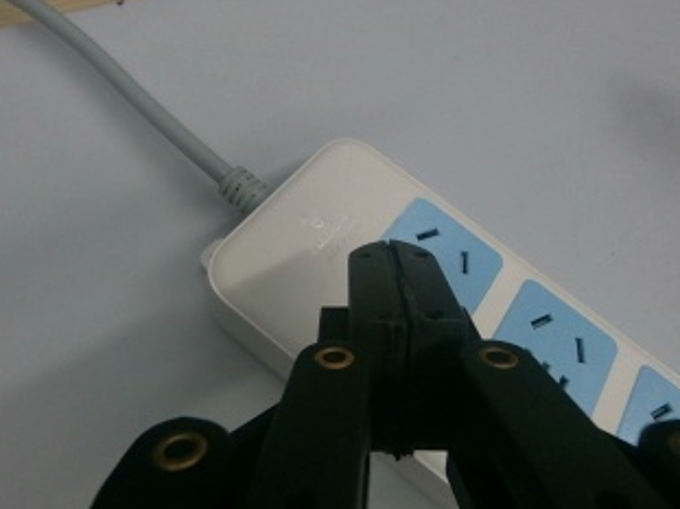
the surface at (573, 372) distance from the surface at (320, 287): 3.0 inches
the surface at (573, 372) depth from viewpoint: 5.2 inches
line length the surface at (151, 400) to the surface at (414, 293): 3.5 inches
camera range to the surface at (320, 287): 5.1 inches
